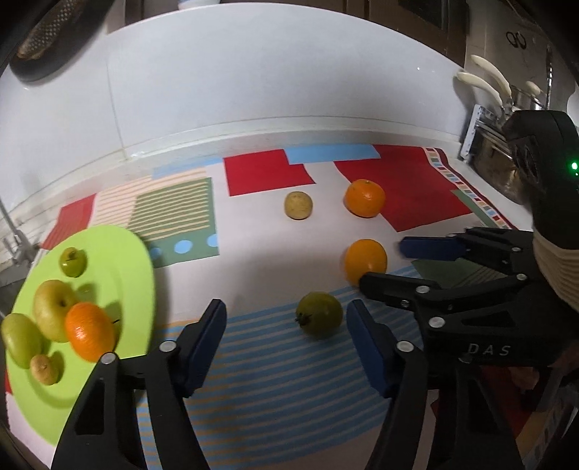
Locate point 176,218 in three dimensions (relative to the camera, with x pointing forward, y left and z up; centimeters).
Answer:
(21.5, 11.8, 2.9)

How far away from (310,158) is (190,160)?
17.2 cm

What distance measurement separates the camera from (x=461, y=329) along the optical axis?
2.52 inches

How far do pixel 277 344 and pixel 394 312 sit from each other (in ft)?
0.288

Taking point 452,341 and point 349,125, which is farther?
point 349,125

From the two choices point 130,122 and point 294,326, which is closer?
point 294,326

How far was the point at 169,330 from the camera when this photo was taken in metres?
0.131

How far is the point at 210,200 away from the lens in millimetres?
236

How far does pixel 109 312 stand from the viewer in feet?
0.416

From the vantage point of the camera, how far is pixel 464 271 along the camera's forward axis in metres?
0.171

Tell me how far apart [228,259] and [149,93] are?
25.2cm

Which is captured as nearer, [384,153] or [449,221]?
[449,221]

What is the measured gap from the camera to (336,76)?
0.261 metres

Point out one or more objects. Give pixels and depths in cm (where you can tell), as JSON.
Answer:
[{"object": "yellow-green apple", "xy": [54, 308]}, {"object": "small green fruit", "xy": [72, 261]}, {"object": "pale green fruit", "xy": [20, 340]}, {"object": "patterned mat", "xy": [274, 253], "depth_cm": 18.6}, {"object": "green guava", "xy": [318, 313], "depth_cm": 12.3}, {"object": "lime plate", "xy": [122, 260], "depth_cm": 15.4}]

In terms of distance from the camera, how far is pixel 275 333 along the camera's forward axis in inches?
5.34

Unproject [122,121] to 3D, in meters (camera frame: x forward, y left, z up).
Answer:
(0.210, 0.229, 0.173)

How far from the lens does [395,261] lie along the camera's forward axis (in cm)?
18.1

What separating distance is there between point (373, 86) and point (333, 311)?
364 millimetres
